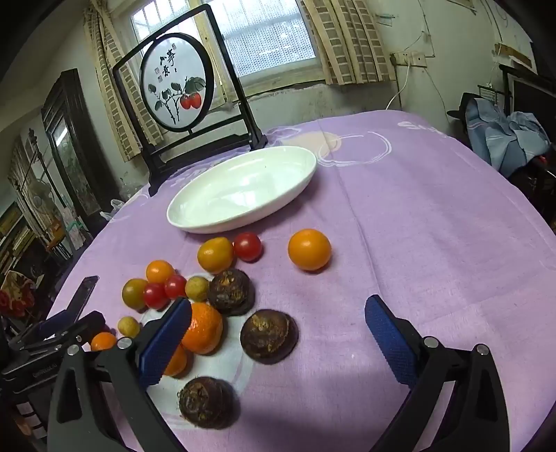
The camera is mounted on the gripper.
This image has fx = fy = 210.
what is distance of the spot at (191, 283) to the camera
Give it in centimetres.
19.5
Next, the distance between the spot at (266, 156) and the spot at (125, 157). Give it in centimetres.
120.7
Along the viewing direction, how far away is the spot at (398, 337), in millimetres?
71
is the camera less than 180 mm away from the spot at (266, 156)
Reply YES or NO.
NO
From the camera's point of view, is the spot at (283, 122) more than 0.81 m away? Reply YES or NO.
YES
